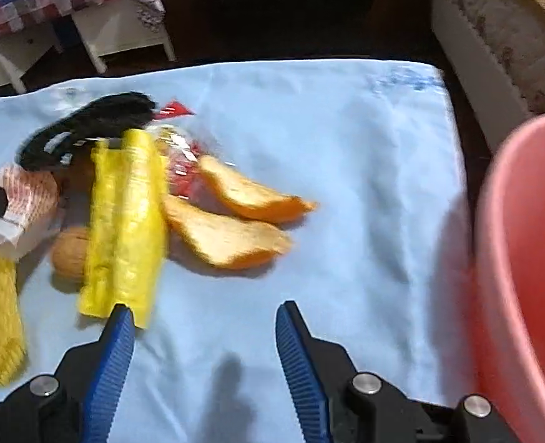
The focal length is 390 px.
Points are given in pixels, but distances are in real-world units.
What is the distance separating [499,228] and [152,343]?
164mm

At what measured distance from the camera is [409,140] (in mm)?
225

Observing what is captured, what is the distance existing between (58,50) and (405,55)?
181.9cm

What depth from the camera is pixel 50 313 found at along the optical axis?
0.19 metres

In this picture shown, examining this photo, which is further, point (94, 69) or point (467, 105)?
point (94, 69)

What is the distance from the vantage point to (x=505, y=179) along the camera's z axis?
156 mm

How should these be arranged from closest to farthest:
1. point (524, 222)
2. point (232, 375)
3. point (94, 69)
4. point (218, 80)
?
point (232, 375)
point (524, 222)
point (218, 80)
point (94, 69)

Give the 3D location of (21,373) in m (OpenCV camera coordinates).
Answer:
(-0.133, 0.085, 0.165)

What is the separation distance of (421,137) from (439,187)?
42 millimetres

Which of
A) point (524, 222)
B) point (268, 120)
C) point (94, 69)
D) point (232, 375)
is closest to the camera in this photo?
point (232, 375)

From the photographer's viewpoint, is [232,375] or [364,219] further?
[364,219]

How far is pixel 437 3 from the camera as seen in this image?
97.4 centimetres

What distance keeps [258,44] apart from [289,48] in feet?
0.36

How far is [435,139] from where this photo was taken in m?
0.22

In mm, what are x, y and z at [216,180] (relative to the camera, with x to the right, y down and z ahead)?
(-30, -22, 204)

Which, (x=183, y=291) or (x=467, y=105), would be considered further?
(x=467, y=105)

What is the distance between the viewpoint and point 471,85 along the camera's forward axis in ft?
2.71

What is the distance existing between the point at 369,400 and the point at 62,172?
0.20 meters

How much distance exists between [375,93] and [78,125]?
197 mm

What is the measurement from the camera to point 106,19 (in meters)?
1.27

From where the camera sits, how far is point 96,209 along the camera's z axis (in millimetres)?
175

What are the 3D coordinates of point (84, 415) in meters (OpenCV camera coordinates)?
(-0.037, 0.041, 0.065)

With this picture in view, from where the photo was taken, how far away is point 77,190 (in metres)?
0.21
